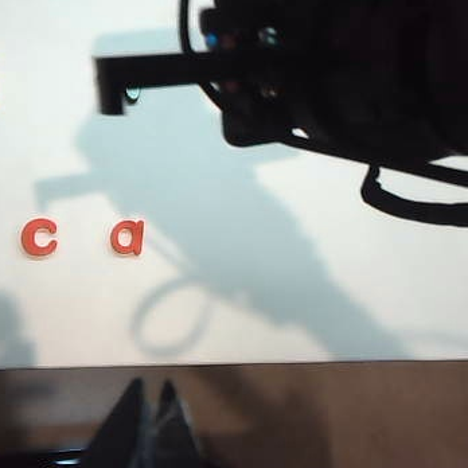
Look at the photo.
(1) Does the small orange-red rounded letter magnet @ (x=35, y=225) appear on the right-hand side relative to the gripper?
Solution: no
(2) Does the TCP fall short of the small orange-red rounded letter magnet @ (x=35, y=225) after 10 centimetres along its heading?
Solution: yes
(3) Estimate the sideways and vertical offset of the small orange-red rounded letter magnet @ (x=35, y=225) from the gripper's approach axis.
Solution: left by 10.7 centimetres / down by 15.2 centimetres
